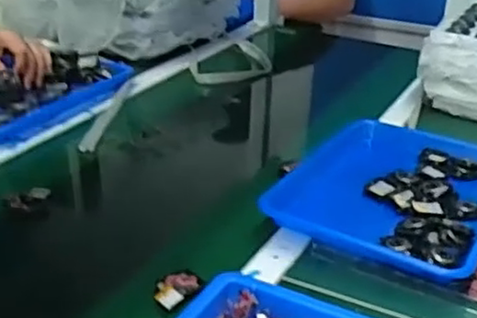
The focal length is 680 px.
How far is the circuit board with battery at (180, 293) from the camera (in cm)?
68.0
